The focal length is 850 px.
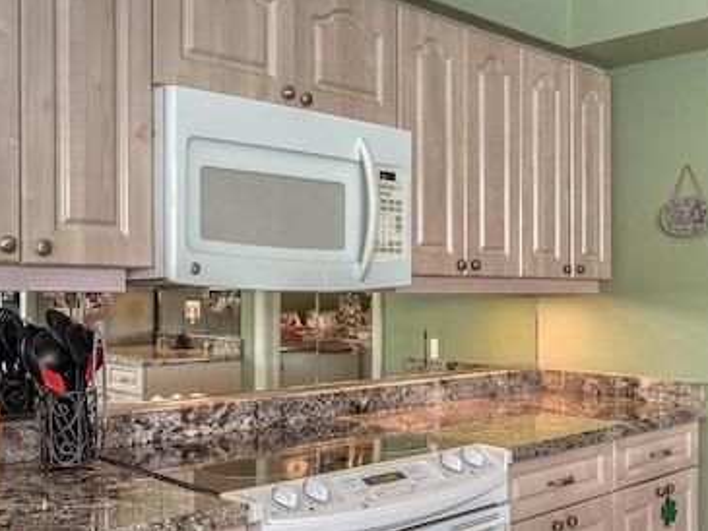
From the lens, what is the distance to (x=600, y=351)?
10.4 feet

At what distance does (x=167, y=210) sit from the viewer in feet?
5.85

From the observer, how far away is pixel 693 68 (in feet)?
9.80

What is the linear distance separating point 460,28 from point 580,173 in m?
0.74

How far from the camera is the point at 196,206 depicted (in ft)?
5.94

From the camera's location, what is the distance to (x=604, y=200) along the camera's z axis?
3080 millimetres

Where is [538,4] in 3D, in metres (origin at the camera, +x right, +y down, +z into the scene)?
(0.60, -0.85, 2.82)

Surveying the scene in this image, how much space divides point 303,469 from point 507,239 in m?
1.18

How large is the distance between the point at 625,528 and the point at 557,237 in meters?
0.95

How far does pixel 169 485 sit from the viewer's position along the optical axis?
5.40 ft

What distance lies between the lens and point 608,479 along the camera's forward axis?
8.14 ft

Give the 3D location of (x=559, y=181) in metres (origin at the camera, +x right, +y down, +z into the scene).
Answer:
(0.69, -0.28, 2.90)

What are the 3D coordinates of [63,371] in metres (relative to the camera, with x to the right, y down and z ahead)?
(-0.61, 0.22, 1.74)

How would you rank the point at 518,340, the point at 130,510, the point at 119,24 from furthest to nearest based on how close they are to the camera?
1. the point at 518,340
2. the point at 119,24
3. the point at 130,510

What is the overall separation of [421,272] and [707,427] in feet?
4.07

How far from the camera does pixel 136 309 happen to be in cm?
209

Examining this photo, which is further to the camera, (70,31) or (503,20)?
(503,20)

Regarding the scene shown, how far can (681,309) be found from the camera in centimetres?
298

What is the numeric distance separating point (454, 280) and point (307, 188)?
0.71m

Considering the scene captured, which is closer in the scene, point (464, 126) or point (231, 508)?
point (231, 508)

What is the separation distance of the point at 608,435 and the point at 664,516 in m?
0.49

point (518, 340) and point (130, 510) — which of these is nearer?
point (130, 510)

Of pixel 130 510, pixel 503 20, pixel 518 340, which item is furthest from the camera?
pixel 518 340
